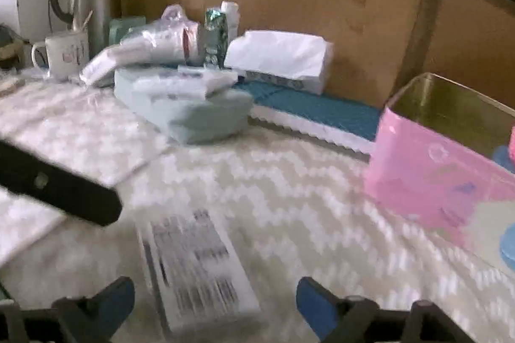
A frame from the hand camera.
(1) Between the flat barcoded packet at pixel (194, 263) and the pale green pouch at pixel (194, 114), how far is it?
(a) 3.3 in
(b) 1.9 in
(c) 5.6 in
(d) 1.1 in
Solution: c
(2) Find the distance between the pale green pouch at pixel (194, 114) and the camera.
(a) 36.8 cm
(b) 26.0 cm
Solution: b
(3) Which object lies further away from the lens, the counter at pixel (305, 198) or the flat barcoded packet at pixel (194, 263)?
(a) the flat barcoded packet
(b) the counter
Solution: b
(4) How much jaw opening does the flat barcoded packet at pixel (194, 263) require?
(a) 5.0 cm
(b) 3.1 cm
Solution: a
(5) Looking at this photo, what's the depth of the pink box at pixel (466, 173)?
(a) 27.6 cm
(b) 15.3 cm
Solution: b
